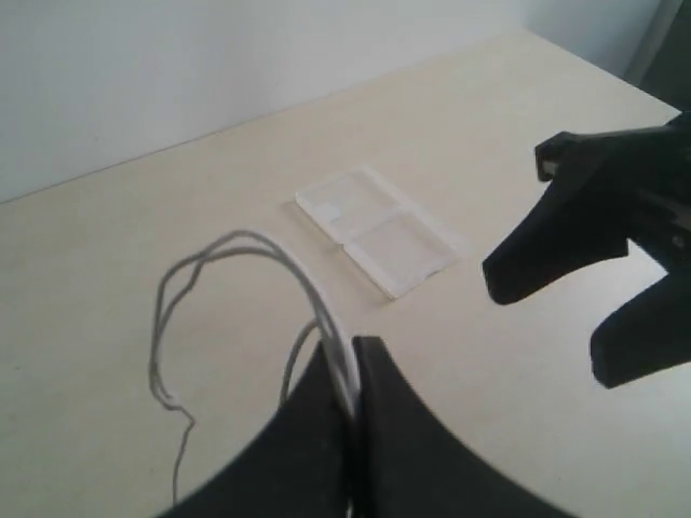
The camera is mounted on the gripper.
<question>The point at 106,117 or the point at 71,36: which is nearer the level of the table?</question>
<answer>It's the point at 106,117.</answer>
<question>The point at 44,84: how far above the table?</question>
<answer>Its height is 12.9 centimetres.</answer>
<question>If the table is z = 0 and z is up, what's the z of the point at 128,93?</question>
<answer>It's 9.4 centimetres up.</answer>
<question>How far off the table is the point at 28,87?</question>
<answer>Its height is 13.0 centimetres.</answer>
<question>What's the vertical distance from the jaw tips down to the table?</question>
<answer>The drop is 33.8 centimetres.</answer>
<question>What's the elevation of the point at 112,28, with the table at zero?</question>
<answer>It's 17.2 centimetres up.</answer>
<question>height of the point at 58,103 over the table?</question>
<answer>Its height is 10.3 centimetres.</answer>
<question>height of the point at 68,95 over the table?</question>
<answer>Its height is 11.0 centimetres.</answer>
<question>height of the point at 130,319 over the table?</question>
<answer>It's 0.0 centimetres up.</answer>
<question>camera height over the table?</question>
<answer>It's 44.7 centimetres up.</answer>
